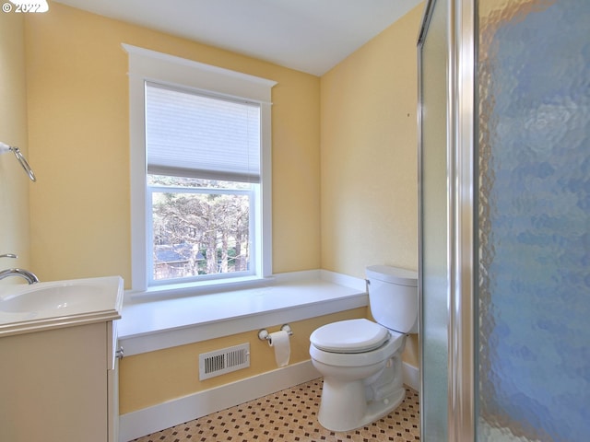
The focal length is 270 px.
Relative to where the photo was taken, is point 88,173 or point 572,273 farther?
point 88,173

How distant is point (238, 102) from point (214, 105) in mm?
199

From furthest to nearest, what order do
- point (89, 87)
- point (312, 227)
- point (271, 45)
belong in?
point (312, 227) > point (271, 45) > point (89, 87)

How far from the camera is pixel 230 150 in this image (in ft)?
7.21

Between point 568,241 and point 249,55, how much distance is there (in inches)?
93.4

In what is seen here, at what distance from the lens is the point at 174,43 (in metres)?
1.96

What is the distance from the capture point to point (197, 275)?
215 cm

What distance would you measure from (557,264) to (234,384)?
165 cm

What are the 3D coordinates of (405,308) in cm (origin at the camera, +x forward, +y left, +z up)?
(158, -64, -51)

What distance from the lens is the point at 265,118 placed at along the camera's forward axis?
7.57 ft

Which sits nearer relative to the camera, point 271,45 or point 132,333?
point 132,333

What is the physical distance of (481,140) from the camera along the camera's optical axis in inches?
22.6

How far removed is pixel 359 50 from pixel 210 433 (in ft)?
8.91

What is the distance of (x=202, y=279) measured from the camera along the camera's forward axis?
2158 mm

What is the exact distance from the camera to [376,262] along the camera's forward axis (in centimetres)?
201

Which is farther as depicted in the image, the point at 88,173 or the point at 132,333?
the point at 88,173

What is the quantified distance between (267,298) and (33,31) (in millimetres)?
2165

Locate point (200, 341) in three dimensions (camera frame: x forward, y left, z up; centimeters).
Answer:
(151, 52, -67)

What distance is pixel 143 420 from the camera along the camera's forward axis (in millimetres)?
1381

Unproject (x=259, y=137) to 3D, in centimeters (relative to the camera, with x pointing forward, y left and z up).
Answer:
(231, 30, 71)

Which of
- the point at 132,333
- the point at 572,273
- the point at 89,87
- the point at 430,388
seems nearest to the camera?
the point at 572,273

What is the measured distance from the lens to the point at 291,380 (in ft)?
5.89

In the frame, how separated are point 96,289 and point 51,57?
4.84 feet
